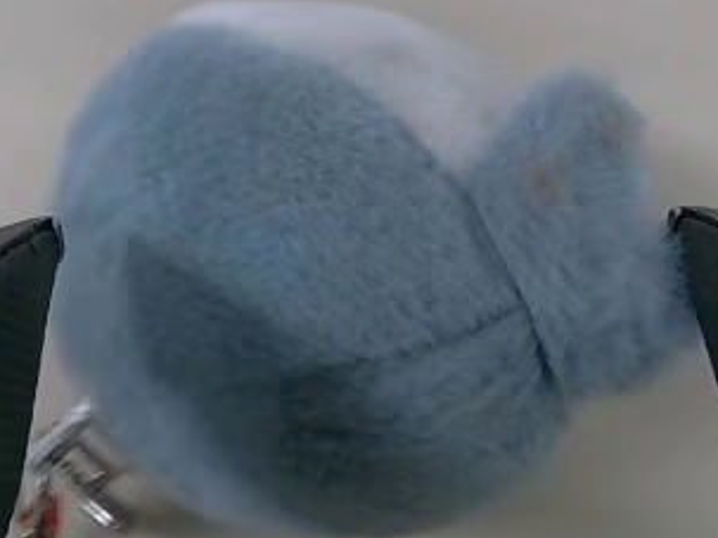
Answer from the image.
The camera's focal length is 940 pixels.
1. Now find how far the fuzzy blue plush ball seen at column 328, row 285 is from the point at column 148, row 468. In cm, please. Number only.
3.5
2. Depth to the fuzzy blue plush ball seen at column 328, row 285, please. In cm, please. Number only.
10.1
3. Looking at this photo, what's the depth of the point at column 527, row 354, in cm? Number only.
10.3
